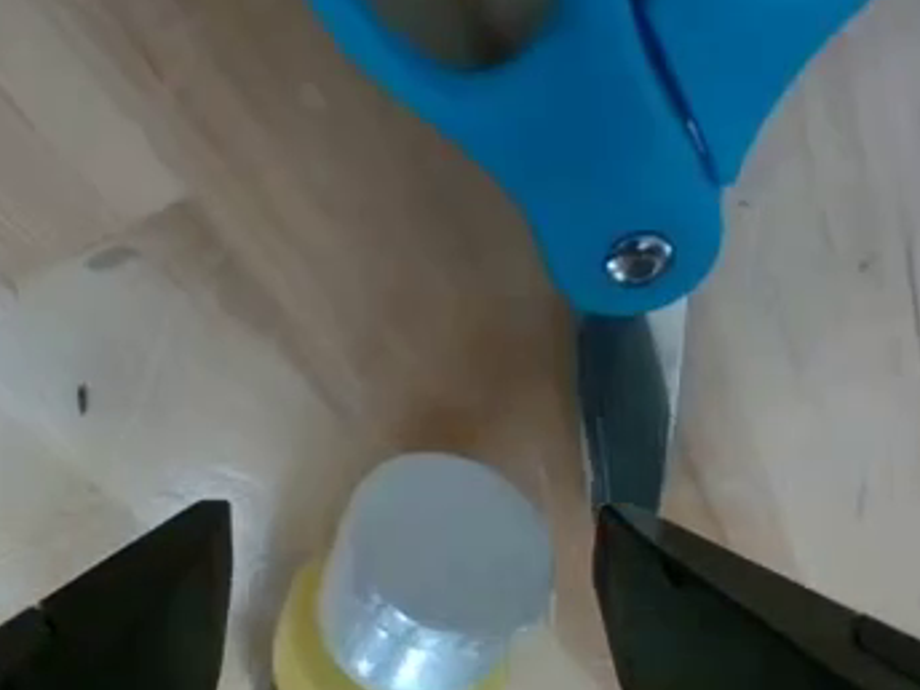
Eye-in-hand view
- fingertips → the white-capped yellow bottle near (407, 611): 1.0 centimetres
